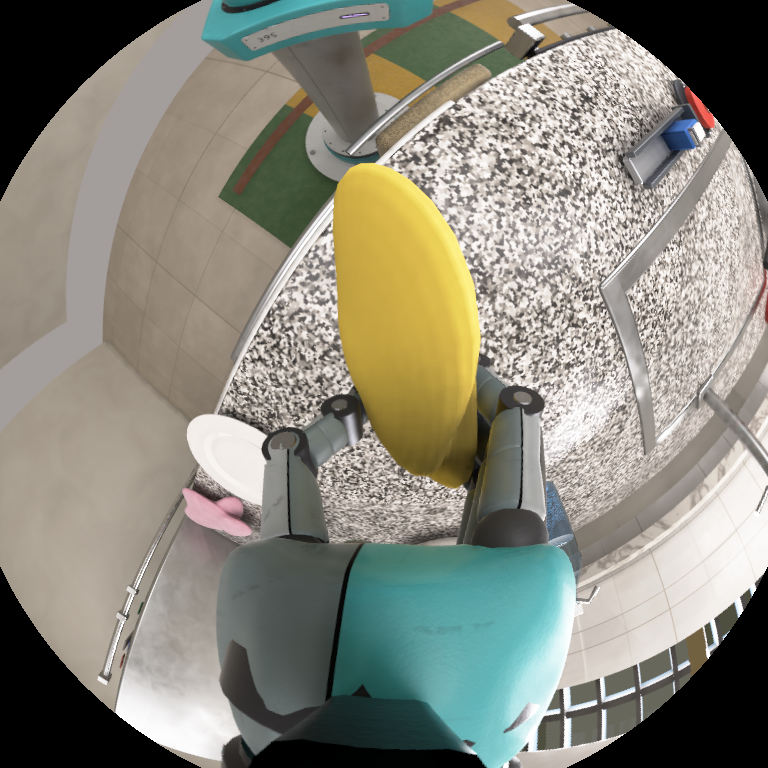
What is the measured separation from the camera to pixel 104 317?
1193 millimetres

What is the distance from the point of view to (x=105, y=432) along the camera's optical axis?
3.352ft

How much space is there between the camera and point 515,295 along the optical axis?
0.232m

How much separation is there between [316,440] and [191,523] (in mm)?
988

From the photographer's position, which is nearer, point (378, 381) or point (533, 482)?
point (533, 482)

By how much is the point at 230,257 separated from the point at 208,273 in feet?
0.590

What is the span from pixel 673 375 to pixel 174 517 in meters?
2.313

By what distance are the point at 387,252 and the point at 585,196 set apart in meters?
0.288

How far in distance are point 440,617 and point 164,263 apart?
5.957ft

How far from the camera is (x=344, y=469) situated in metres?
0.392

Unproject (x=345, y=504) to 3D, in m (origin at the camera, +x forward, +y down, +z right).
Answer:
(0.452, 0.232, -0.074)

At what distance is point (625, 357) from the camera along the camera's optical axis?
0.248 metres

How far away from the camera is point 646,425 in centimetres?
30.6

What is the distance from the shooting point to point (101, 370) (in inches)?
46.12

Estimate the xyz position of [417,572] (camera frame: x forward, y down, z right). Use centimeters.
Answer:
(2.9, 2.6, 0.5)

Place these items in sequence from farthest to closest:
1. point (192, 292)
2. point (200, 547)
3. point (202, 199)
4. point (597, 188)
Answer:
point (192, 292), point (202, 199), point (200, 547), point (597, 188)

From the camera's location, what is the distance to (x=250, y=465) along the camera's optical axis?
1.335 feet

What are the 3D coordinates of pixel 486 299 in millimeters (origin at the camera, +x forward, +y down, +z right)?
(238, -86, 105)

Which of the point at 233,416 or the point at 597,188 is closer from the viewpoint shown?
the point at 597,188

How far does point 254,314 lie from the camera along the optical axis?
42.2cm

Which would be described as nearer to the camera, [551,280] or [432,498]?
[551,280]

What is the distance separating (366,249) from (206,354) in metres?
1.696

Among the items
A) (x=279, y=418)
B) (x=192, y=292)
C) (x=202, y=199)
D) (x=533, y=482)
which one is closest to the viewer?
(x=533, y=482)
